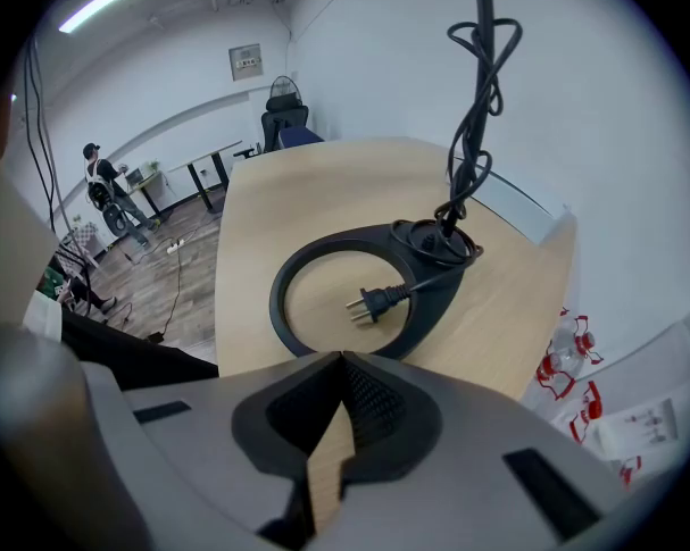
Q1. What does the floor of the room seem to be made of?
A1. The floor seems to be made of wood or wood-look planks.

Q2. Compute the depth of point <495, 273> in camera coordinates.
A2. 16.9 cm

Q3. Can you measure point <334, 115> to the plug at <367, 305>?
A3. 207.2 cm

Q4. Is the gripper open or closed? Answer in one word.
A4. Open

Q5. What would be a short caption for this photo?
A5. Gripper above a wooden desk

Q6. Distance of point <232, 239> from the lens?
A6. 22.6 cm

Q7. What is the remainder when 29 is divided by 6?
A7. Five

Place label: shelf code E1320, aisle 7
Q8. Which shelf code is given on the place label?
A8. The shelf code is E1320.

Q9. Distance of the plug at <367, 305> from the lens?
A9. 13.5 cm

